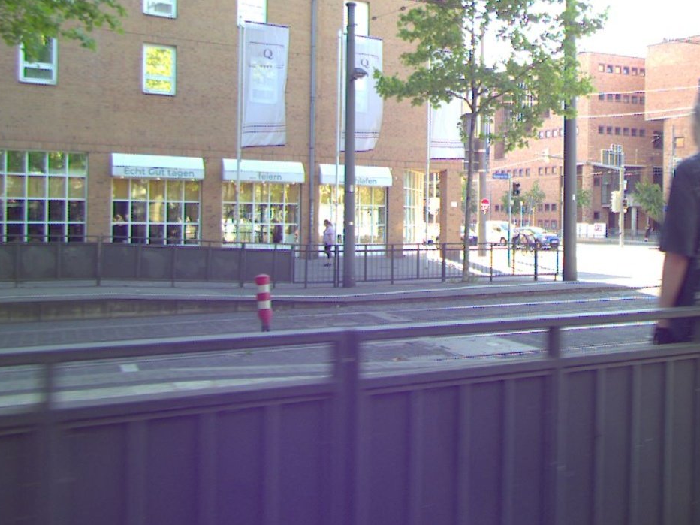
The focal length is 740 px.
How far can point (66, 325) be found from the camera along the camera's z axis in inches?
442

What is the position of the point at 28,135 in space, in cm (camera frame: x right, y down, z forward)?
(-1072, -417, 2662)

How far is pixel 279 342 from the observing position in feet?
31.5

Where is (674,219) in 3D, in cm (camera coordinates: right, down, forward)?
(120, -15, 261)

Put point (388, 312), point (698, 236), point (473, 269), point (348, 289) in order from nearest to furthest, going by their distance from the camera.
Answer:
point (698, 236) < point (388, 312) < point (348, 289) < point (473, 269)

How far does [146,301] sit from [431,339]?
17.8 ft

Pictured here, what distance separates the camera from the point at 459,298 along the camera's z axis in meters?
14.2

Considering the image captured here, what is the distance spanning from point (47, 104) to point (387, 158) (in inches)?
508

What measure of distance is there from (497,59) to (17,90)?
1679cm

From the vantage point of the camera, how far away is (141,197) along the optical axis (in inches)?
1335

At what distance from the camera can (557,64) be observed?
58.2 ft

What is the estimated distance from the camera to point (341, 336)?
393 inches

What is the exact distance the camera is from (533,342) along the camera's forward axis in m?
9.25

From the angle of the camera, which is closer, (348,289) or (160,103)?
(348,289)

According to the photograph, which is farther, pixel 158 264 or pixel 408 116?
pixel 408 116

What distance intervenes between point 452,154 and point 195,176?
11.2 m

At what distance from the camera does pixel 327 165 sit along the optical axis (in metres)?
30.4

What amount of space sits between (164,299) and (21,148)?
16.5 m

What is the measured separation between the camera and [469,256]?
59.3ft

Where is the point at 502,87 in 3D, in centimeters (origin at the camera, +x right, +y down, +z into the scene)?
(385, -426, 1822)

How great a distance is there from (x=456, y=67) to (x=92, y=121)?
14.2 metres

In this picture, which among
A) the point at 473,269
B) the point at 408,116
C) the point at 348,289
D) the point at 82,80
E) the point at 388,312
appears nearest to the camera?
the point at 388,312

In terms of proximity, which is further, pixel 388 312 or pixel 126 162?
pixel 126 162
